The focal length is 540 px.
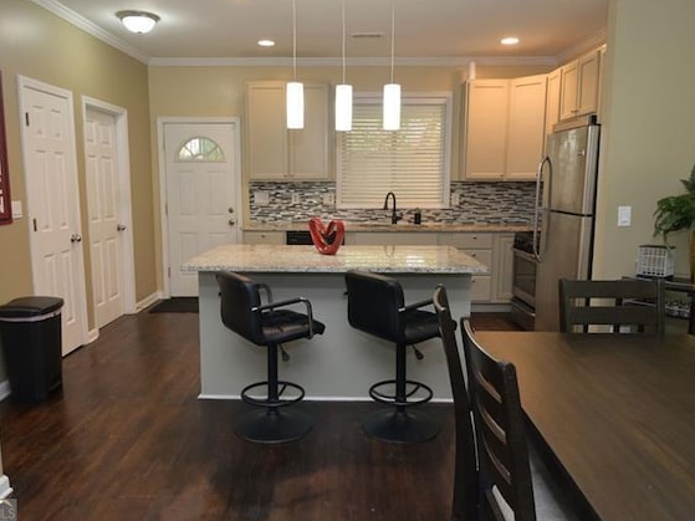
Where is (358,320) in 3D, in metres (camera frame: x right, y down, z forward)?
(0.06, 0.31, 2.79)

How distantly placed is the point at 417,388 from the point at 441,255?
2.70 feet

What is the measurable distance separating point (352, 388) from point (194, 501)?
1.26m

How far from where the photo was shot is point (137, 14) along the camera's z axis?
4.06 meters

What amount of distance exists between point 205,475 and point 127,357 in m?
1.93

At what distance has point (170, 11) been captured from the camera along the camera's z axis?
13.4 ft

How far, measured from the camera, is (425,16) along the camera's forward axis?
167 inches

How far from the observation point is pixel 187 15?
4.18 metres

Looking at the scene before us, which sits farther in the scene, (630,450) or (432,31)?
(432,31)

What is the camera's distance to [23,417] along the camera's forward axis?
3.04 meters

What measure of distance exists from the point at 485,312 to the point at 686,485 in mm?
4618

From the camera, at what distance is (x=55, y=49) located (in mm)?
3950

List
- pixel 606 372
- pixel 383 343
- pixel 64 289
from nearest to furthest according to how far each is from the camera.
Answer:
pixel 606 372, pixel 383 343, pixel 64 289

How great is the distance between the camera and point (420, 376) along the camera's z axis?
10.8 ft

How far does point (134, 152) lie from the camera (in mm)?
5424

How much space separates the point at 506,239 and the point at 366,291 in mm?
3174

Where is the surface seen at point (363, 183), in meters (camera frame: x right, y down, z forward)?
(0.18, -0.86, 6.04)

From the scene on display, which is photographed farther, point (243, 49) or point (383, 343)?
point (243, 49)

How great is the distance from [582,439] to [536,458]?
451 mm

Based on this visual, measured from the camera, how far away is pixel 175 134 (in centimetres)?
586

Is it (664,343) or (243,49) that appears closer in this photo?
(664,343)

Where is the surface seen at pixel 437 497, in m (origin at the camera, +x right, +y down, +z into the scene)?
(0.38, 1.01, 2.31)

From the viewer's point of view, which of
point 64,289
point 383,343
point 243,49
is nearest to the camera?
point 383,343
